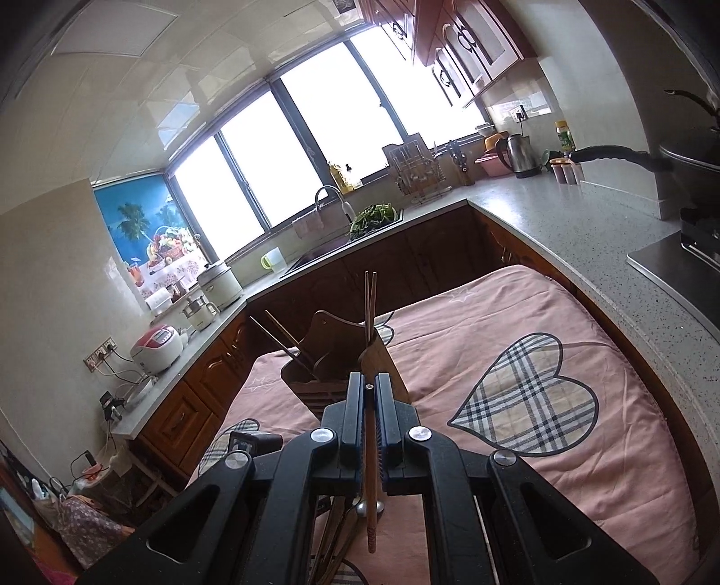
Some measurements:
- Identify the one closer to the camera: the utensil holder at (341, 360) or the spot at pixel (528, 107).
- the utensil holder at (341, 360)
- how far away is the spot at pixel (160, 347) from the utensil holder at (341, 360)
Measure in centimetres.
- 119.8 centimetres
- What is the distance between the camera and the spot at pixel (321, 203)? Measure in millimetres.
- 1784 millimetres
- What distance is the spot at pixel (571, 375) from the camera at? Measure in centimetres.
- 26.3 centimetres
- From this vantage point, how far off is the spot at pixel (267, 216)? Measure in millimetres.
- 2052 millimetres
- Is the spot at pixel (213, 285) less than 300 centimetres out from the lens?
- yes
